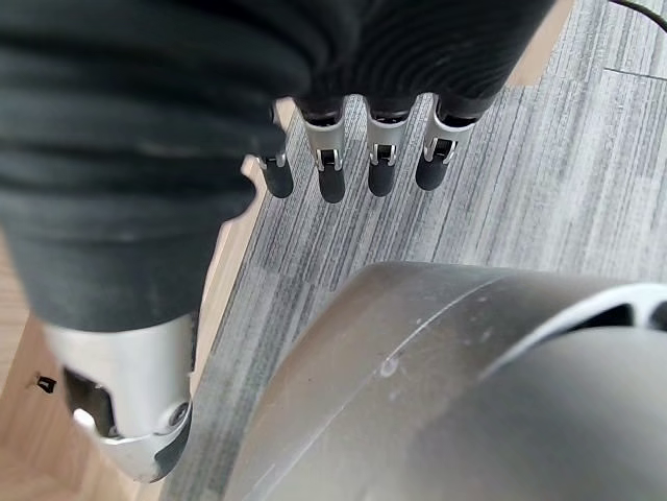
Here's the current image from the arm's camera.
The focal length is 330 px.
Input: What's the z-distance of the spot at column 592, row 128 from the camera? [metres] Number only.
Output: 0.536
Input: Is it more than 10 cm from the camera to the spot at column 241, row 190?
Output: no
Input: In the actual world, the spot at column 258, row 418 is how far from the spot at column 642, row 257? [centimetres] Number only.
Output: 63.5
